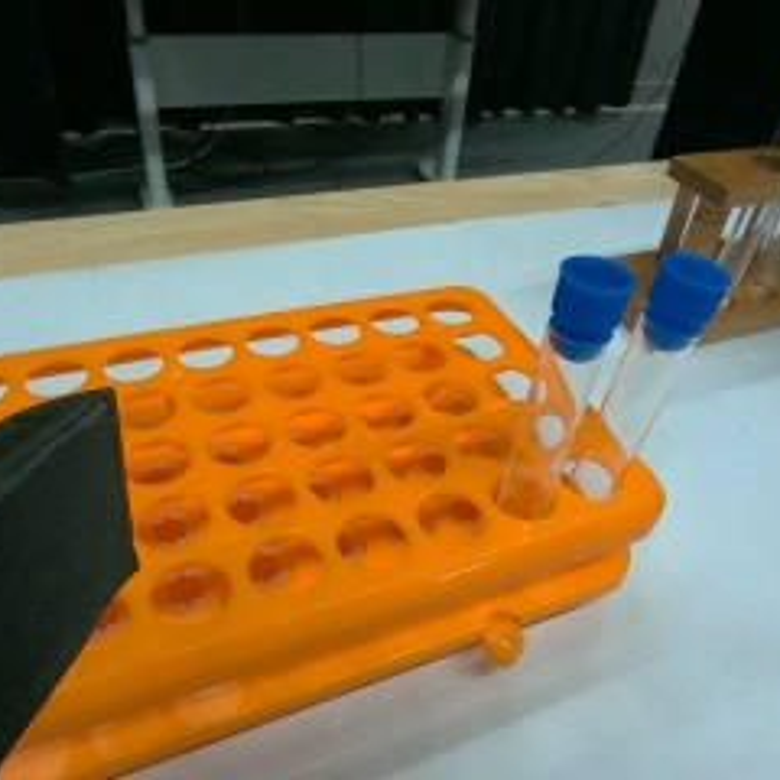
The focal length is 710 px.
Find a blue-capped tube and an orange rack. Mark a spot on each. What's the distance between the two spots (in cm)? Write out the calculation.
Blue-capped tube: at (596, 287), depth ≈ 14.8 cm
Orange rack: at (336, 560), depth ≈ 17.2 cm
Difference in the image plane ≈ 8.5 cm
Depth difference = 17.2 - 14.8 = 2.4 cm
Straight-line distance = √(difference in the image plane² + depth difference²) = √(8.5² + 2.4²) = 8.8 cm
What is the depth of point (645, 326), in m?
0.169
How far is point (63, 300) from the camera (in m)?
0.328
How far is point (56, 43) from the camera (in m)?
1.789
